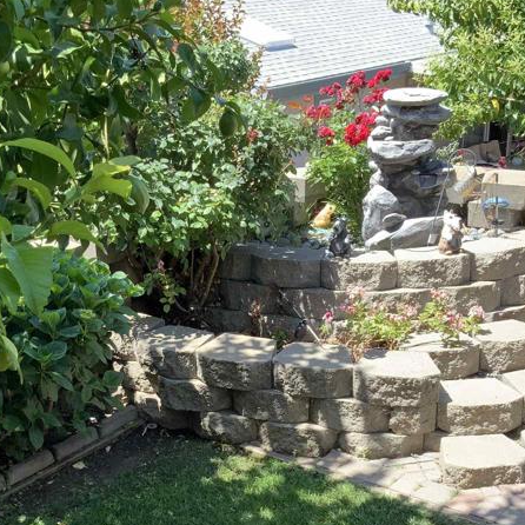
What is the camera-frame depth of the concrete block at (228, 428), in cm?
541.7
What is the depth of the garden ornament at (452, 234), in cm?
547.9
